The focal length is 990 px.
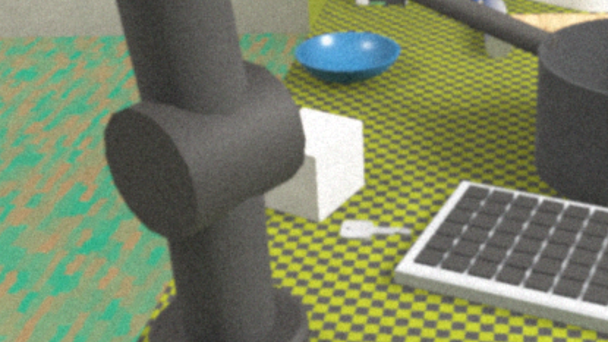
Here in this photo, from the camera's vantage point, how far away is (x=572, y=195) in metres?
0.74

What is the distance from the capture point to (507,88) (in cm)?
93.0

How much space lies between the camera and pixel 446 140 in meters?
0.84

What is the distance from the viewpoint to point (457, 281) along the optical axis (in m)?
0.63

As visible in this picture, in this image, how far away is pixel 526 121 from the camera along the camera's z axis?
2.845ft

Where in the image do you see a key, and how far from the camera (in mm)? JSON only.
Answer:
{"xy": [368, 231], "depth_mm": 715}

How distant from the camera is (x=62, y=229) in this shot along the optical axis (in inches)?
96.14

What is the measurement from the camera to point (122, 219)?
2.47m
